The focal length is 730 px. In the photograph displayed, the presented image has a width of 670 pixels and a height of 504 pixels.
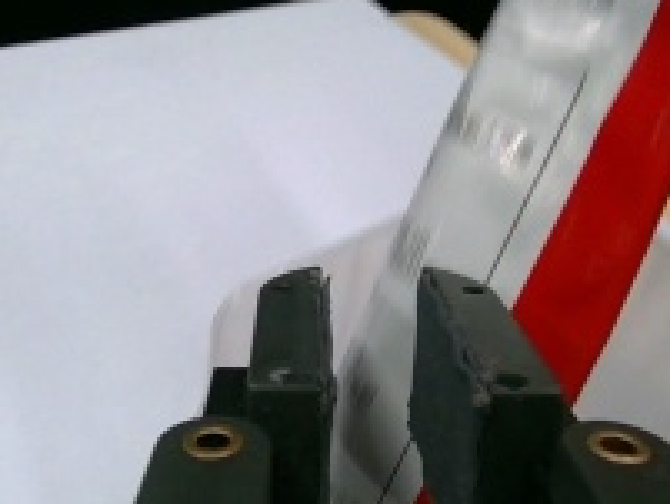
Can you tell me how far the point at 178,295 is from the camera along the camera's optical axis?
29.4 cm

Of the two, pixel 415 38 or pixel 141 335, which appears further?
pixel 415 38

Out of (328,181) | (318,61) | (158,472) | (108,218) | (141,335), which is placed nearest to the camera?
(158,472)

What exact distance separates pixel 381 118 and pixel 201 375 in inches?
7.95

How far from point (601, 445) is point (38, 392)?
0.226 meters

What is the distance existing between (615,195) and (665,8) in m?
0.022

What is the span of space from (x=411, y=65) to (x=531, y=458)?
0.413m

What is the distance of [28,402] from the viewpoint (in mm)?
248

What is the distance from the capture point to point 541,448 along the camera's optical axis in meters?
0.072

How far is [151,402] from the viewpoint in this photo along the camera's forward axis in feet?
0.836

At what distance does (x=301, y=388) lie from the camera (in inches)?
2.85

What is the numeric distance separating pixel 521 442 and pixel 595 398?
0.194m

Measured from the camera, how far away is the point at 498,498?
0.240 feet

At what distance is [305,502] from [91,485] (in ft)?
0.590

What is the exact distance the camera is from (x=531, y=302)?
95 millimetres

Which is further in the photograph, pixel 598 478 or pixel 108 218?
pixel 108 218

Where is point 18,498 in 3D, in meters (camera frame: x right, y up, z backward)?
(-0.100, -0.078, -0.222)

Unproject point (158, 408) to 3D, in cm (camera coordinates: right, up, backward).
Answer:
(-6.3, -5.6, -25.3)

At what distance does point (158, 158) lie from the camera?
358 mm

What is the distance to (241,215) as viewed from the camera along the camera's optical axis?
1.098 ft

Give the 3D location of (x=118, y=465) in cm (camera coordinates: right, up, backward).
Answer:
(-7.2, -7.1, -23.5)

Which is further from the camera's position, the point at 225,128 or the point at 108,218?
the point at 225,128

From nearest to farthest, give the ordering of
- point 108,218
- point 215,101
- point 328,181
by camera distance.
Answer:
1. point 108,218
2. point 328,181
3. point 215,101
